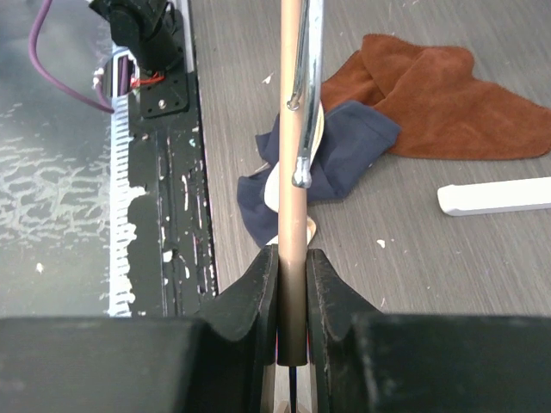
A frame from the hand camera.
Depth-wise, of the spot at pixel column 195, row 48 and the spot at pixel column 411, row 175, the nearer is the spot at pixel column 411, row 175.
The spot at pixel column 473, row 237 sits three hundred ninety-two millimetres from the camera.
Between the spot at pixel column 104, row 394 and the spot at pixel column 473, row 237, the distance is four hundred twenty-eight millimetres.
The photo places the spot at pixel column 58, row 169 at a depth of five hundred thirty-four millimetres.
